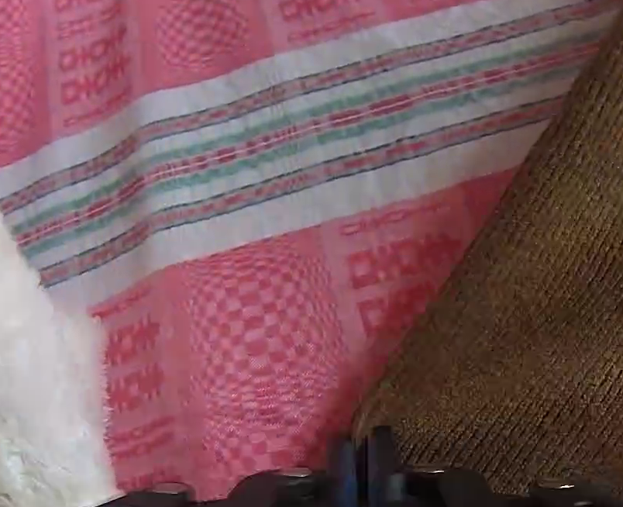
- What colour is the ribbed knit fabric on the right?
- Brown
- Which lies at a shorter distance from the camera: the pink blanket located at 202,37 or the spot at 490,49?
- The spot at 490,49
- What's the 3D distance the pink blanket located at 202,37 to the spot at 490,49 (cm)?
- Roughly 12.5 centimeters
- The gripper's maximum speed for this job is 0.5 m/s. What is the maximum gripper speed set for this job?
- The maximum gripper speed is 0.5 m/s.
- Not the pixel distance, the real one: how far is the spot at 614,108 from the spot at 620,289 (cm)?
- Roughly 5.6 centimeters
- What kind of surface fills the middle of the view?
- A patterned woven cloth
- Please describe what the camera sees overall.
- A pink and white woven cloth with checked patterns and coloured stripes fills most of the view. A brown ribbed knit fabric covers the right side, and something white and fluffy is at the left edge. Dark parts of the gripper show along the bottom.
